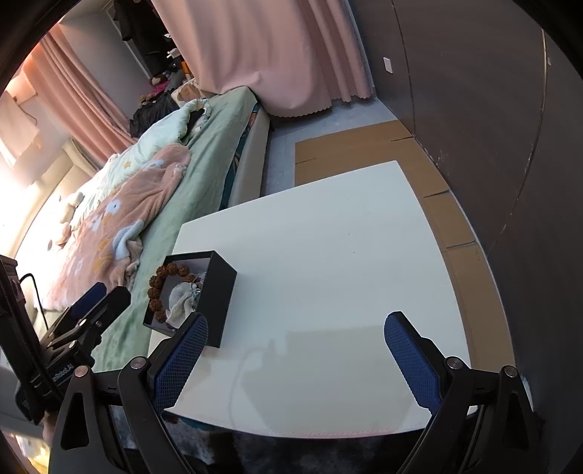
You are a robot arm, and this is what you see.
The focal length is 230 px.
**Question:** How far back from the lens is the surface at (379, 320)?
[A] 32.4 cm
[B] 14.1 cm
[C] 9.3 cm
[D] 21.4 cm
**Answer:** D

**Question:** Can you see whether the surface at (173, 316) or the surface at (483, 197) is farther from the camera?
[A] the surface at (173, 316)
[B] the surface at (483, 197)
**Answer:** B

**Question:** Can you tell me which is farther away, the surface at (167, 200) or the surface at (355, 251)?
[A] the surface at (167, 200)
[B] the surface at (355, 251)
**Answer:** A

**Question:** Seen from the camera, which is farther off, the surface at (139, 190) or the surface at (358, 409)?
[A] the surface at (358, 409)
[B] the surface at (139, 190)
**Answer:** B

